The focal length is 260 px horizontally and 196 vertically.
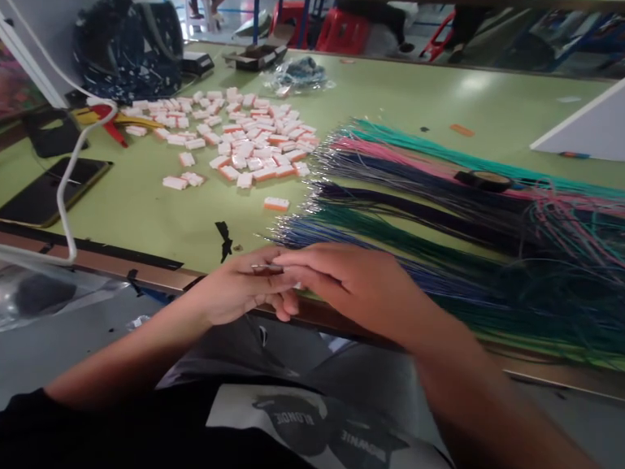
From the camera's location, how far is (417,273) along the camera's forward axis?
1.086 ft

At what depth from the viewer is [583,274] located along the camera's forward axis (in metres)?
0.334

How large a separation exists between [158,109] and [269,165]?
0.296 meters

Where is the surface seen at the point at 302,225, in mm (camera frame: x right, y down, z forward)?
(-15, -15, 335)

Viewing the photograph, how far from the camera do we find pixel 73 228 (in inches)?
10.34

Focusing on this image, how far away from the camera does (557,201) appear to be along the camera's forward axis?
38.7cm

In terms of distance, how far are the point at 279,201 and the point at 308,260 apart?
18.8cm

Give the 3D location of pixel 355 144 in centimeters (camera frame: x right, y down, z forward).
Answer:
(6.5, -19.8, 46.2)

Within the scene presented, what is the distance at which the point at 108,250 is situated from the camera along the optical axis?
25.9 cm

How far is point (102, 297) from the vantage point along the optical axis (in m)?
0.465

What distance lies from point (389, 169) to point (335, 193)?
0.110m

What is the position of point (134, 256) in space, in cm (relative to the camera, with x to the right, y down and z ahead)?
(-20.9, 3.4, 26.3)

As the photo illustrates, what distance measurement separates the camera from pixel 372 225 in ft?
1.176

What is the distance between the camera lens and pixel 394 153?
1.523 feet

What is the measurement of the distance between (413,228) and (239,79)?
2.036ft

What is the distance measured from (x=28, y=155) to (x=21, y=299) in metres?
0.339

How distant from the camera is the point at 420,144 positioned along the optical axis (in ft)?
1.640

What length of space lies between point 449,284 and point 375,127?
38.5 centimetres
